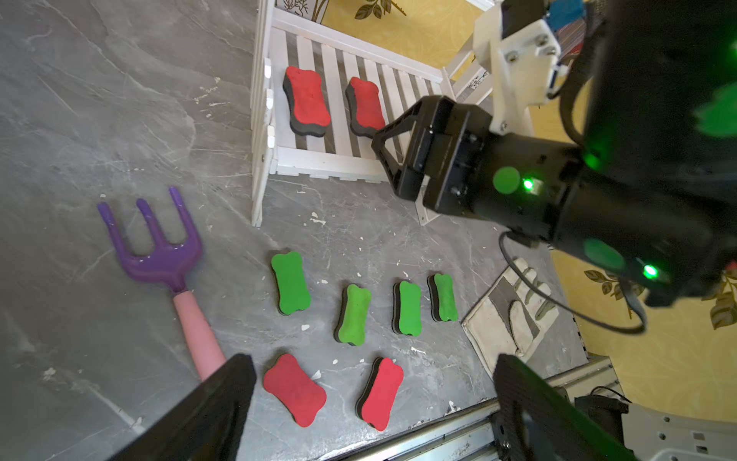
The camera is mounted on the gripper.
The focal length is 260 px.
Q1. Compute the depth of point (439, 245) in camera coordinates.
A1. Around 486 mm

Q2. Work out how far the table at (79, 120) is from the camera's viewpoint. Not visible? Then just say none.
A2. Around 298 mm

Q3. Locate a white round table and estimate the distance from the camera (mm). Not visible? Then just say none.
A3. none

Q4. Say which is nearer to the lens: point (188, 431) or point (465, 79).
A4. Point (188, 431)

